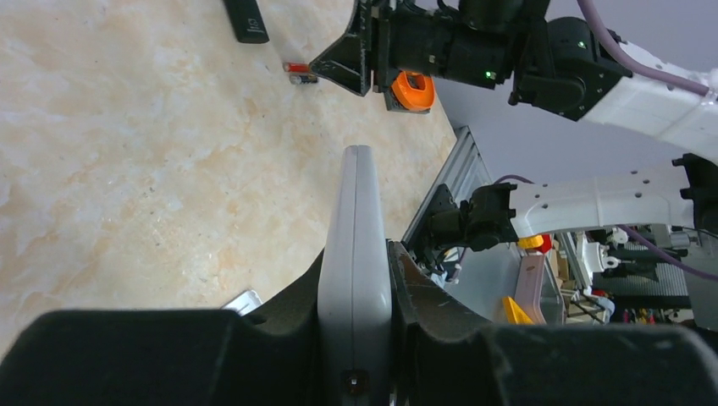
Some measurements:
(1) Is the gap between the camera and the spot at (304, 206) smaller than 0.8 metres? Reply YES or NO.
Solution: YES.
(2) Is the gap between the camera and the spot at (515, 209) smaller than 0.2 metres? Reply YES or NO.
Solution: NO.
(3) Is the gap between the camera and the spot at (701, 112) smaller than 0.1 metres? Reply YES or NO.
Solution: NO.
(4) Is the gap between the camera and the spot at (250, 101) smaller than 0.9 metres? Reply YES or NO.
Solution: YES.
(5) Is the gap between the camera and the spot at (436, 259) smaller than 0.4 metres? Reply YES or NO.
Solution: NO.
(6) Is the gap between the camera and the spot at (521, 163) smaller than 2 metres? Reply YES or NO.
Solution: YES.
